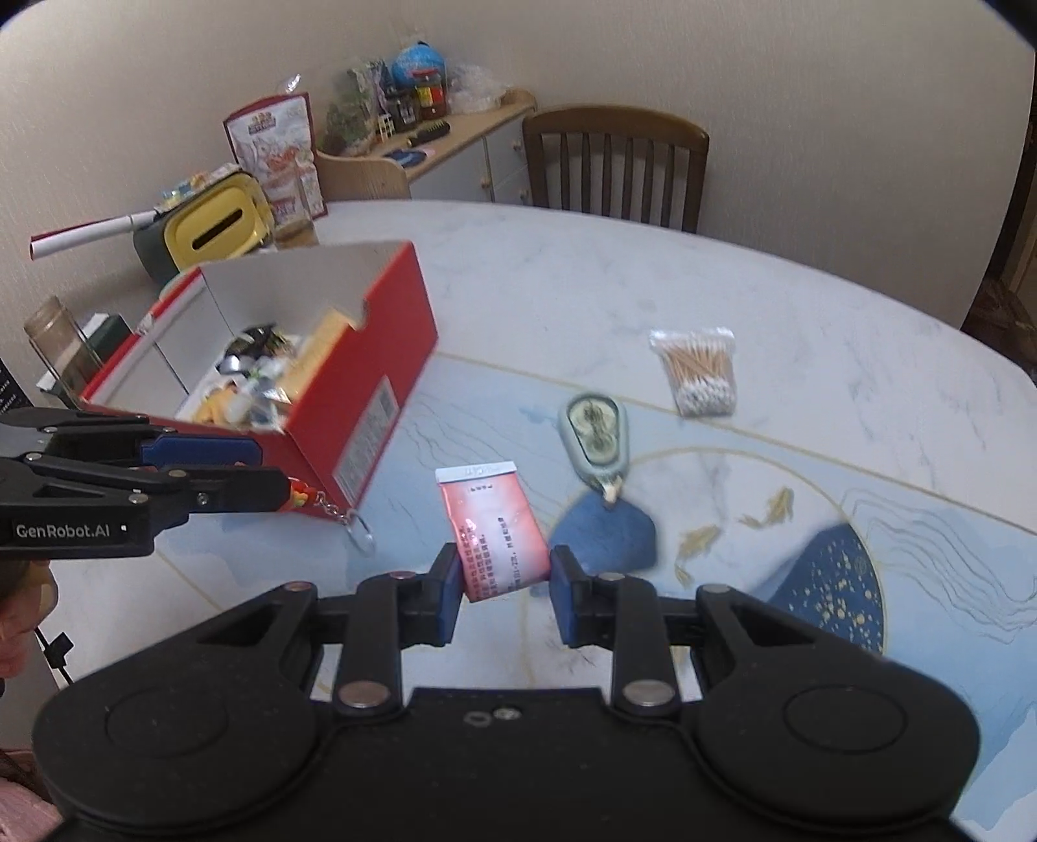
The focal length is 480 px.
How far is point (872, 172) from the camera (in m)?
0.757
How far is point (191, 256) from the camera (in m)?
0.549
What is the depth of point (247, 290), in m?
0.448
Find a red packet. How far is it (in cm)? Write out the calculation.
Position in the image: (495, 525)
Opposite edges: (454, 536), (533, 515)
Size in pixels = √((533 − 454)² + (536 − 515)²) = 82 px
Physical size ≈ 2.5 cm
Distance from the camera = focal length × physical size ÷ size in pixels = 480 × 2.5 ÷ 82 = 14.6 cm
